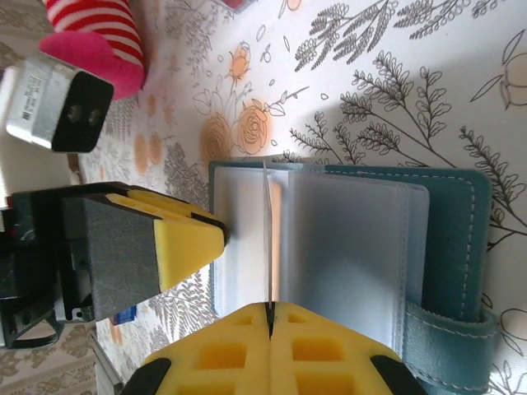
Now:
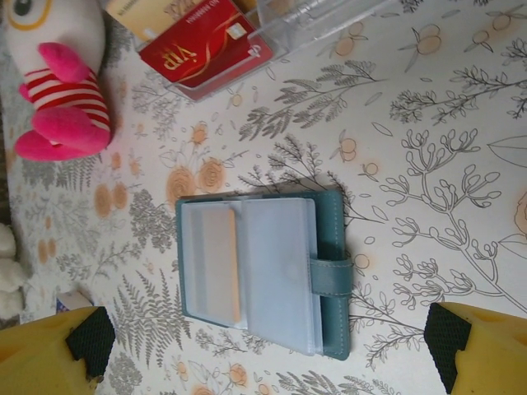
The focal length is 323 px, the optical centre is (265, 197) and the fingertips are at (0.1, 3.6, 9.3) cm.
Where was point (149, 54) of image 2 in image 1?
out of view
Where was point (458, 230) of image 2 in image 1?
out of view
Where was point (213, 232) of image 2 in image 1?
[249, 214]
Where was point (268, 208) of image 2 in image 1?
[334, 192]
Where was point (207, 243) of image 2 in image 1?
[241, 229]
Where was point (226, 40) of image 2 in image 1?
out of view
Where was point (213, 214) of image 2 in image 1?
[251, 186]
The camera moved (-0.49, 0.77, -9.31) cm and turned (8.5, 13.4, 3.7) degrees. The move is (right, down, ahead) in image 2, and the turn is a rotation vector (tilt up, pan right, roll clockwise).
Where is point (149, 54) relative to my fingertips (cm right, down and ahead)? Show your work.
In image 1: out of view, so can't triangulate
Estimated depth ≈ 23.2 cm
Right of the camera ≈ -8.5 cm
Down from the camera ≈ -10.4 cm
From the fingertips = (right, down, depth) - fingertips = (-8.5, -10.4, 23.2) - (0.1, 3.6, 9.3) = (-8.6, -14.0, 13.9) cm
Would closing now pinch that exact spot? no
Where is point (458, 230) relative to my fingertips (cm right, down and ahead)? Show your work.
In image 1: out of view, so can't triangulate
Estimated depth ≈ 16.1 cm
Right of the camera = (x - centre x) · depth / focal length = (458 - 265) · 16.1 / 323 = 9.6 cm
Down from the camera = (y - centre y) · depth / focal length = (230 - 197) · 16.1 / 323 = 1.6 cm
From the fingertips = (right, down, depth) - fingertips = (9.6, 1.6, 16.1) - (0.1, 3.6, 9.3) = (9.5, -2.0, 6.8) cm
Would closing now pinch that exact spot? no
